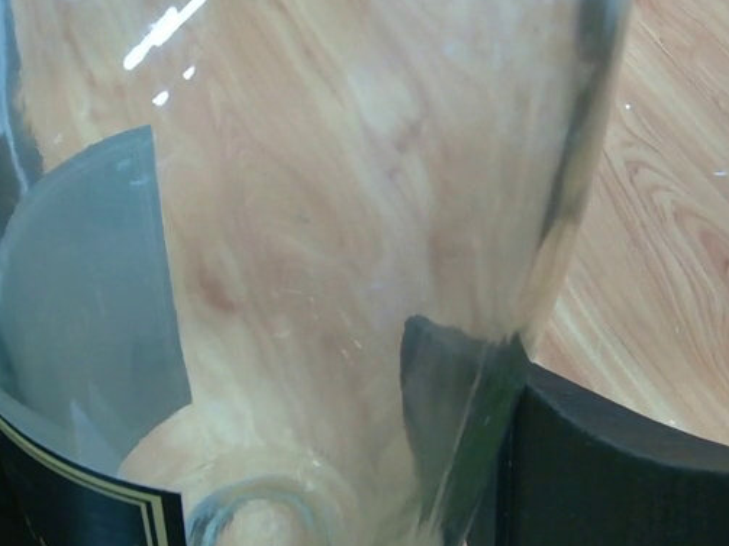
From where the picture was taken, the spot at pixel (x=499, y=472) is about 109 mm away.
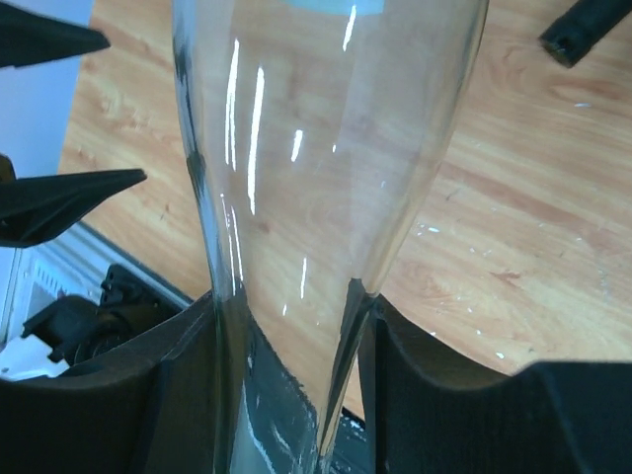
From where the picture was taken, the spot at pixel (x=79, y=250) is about 613 mm away.
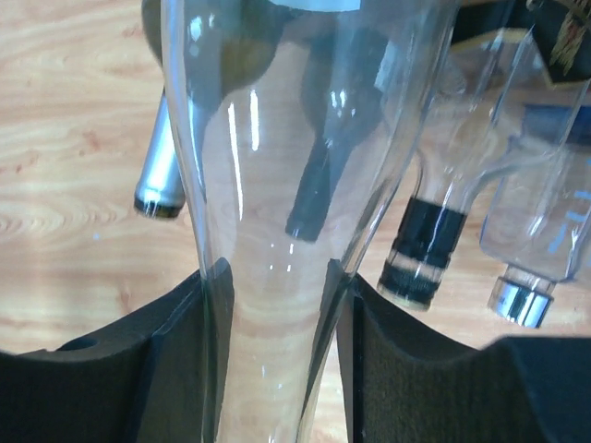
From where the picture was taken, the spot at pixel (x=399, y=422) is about 62 mm away.
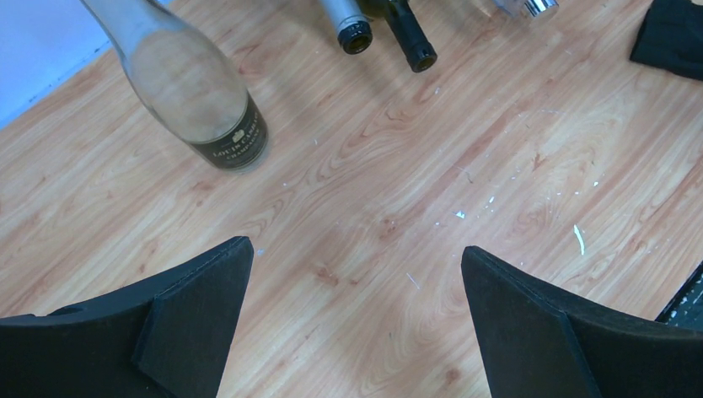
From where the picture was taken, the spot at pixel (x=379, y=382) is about 377 mm away.
